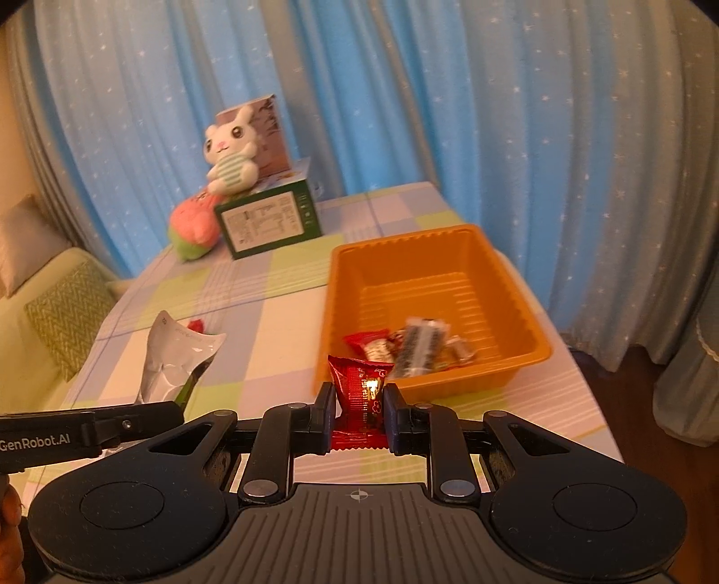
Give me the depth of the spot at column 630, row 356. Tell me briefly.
About 1080 mm from the camera.
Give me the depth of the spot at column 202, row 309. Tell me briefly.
About 571 mm from the camera.
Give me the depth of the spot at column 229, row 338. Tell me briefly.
About 488 mm from the camera.
